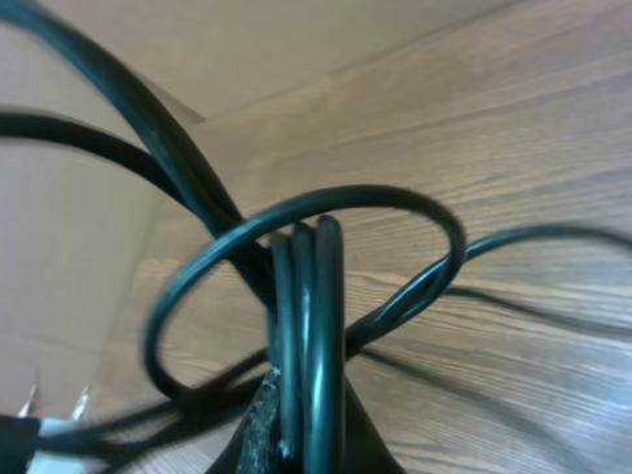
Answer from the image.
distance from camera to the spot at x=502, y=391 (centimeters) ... 38.0
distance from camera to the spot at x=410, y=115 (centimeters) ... 59.6
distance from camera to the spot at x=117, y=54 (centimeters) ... 94.6
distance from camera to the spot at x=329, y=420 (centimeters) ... 7.0
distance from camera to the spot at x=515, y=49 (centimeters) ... 51.5
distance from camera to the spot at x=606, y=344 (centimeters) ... 34.1
